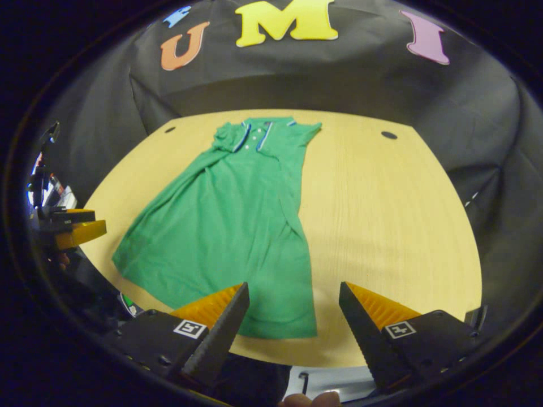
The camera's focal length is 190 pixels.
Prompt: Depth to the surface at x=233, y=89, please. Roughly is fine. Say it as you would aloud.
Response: twenty-two inches

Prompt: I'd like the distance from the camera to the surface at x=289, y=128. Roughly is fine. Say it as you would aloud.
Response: nineteen inches

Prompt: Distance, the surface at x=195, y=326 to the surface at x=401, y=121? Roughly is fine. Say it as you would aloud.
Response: thirty-one inches

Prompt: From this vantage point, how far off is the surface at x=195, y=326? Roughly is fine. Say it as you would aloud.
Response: three inches

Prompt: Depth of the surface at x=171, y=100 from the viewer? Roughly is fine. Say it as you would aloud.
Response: twenty-five inches

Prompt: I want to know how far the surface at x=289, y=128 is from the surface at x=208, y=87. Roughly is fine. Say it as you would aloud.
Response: seventeen inches

